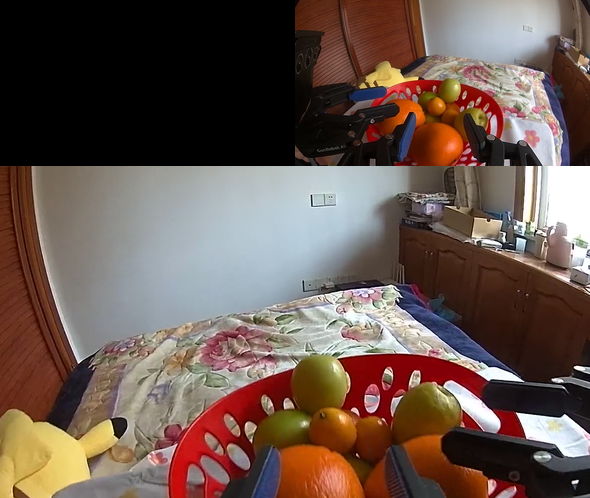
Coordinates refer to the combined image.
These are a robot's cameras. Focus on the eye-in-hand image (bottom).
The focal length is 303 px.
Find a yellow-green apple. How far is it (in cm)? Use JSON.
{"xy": [428, 412], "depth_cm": 21.7}
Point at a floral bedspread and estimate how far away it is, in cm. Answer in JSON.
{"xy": [238, 341], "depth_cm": 107.2}
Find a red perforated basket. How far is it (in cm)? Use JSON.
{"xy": [194, 443], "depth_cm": 19.7}
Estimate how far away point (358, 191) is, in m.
1.823
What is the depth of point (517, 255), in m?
1.307
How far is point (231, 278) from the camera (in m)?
1.876
